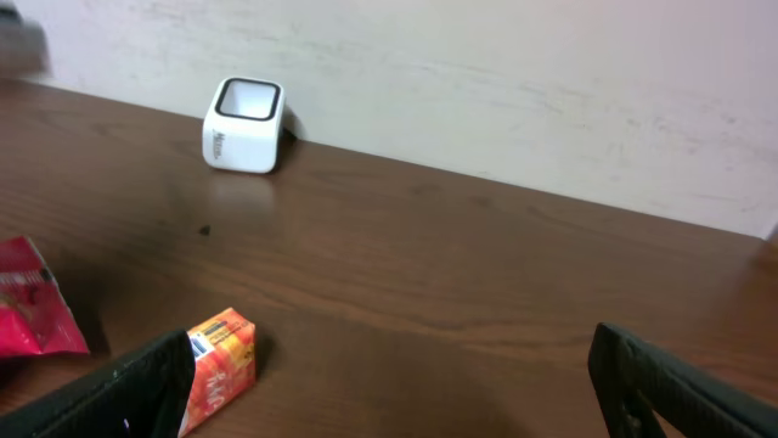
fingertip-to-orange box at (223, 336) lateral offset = Left by 0.092 meters
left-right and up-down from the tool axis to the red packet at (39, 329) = Left by 0.198 meters; down by 0.080 meters
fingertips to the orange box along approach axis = 0.101 meters
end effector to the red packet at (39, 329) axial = 0.103 meters
